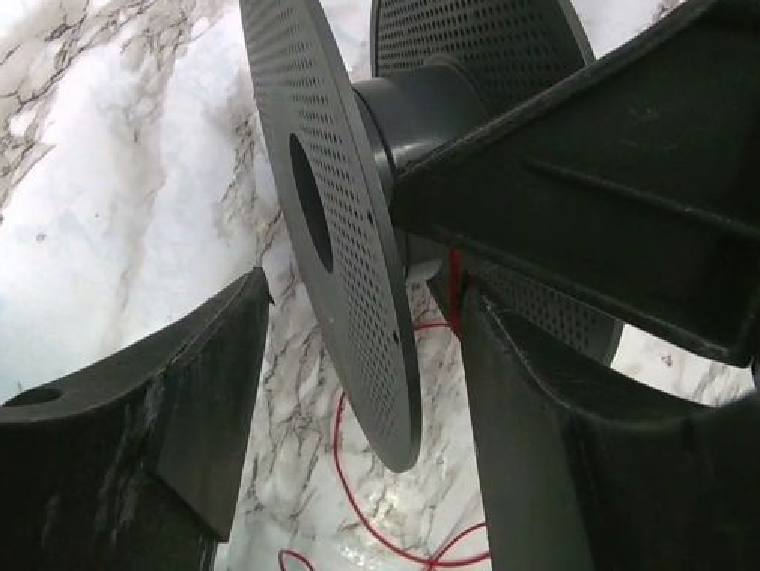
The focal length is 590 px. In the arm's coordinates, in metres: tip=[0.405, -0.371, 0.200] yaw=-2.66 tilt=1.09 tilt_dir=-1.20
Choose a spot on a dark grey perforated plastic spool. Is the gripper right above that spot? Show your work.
Dark grey perforated plastic spool: pixel (318, 148)
Where the gripper would land: (362, 290)
Gap right in the image ≈ -0.011 m
Gap up in the image ≈ 0.039 m
Image right, in the arm's axes = (cos(yaw), sin(yaw)) = (cos(-2.66), sin(-2.66)) = (-0.886, -0.463)
Image up, in the arm's axes = (-sin(yaw), cos(yaw)) = (0.463, -0.886)
Move = gap right · image right + gap up · image up = -0.011 · (-0.886, -0.463) + 0.039 · (0.463, -0.886) = (0.028, -0.029) m
Target = tip + move = (0.405, -0.371) + (0.028, -0.029) = (0.433, -0.400) m
Length of the move = √(0.028² + (-0.029)²) = 0.040 m
Lined up (within 0.02 m)? 0.040 ≥ 0.02, so no
